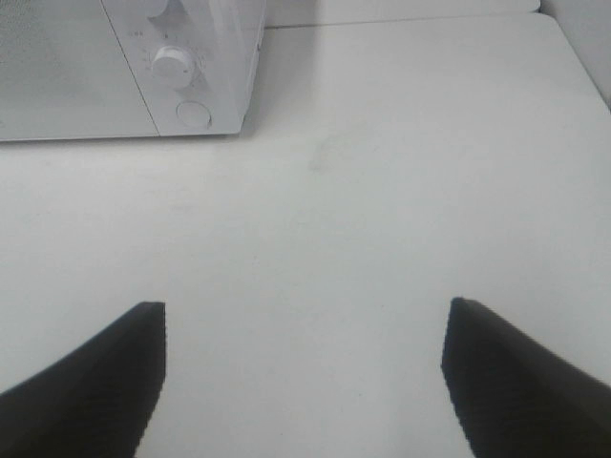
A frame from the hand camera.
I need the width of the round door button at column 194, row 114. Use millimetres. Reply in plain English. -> I'd put it at 36 mm.
